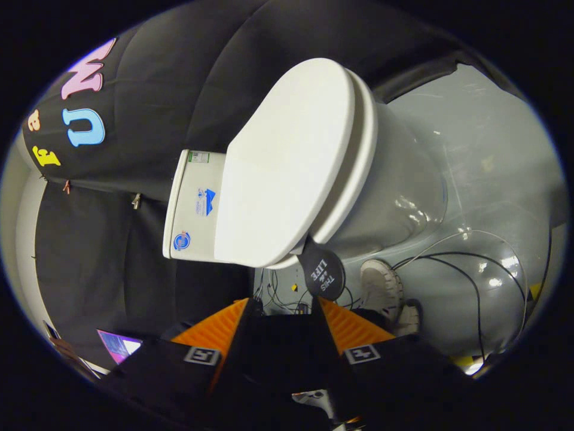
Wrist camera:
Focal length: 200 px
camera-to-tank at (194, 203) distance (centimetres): 52
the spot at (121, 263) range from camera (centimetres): 98
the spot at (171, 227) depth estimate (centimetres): 48
